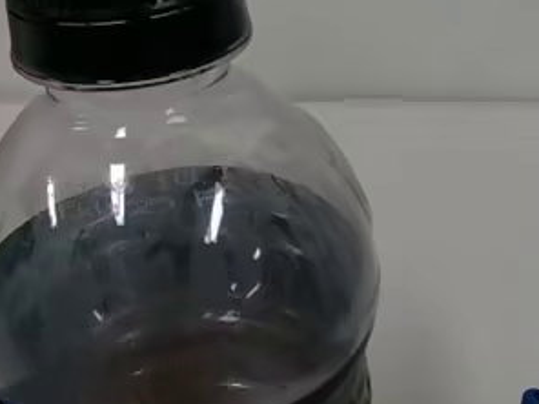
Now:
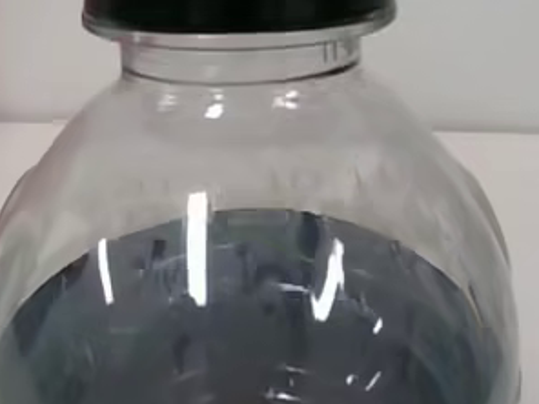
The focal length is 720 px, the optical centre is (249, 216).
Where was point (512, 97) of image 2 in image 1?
[456, 64]
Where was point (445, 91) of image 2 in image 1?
[394, 60]
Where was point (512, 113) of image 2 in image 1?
[457, 79]
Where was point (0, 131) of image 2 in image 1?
out of view
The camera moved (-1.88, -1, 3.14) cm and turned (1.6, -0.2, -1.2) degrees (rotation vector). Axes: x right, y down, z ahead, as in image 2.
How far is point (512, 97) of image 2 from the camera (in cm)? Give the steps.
Same point in image 1: (456, 64)
Lens distortion: small
Corrected for the turn = (456, 64) rotated by (-1.6, 0.2, 1.2) degrees = (461, 89)
Shift in x = 461 - 512 = -51 px
Pixels from centre = 461 - 249 = 212 px
Depth = (focal length × move right - pixels from centre × move ahead) / shift = (720 × (-1.88) - 212 × 3.14) / (-51) = (-1353.6 - 665.68) / (-51) = -2019.28 / (-51) = 39.6 cm
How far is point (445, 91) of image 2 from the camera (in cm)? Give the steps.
Same point in image 1: (394, 60)
Lens distortion: small
Corrected for the turn = (394, 60) rotated by (-1.6, 0.2, 1.2) degrees = (399, 84)
Shift in x = 399 - 445 = -46 px
Pixels from centre = 399 - 249 = 150 px
Depth = (focal length × move right - pixels from centre × move ahead) / shift = (720 × (-1.88) - 150 × 3.14) / (-46) = (-1353.6 - 471) / (-46) = -1824.6 / (-46) = 39.7 cm
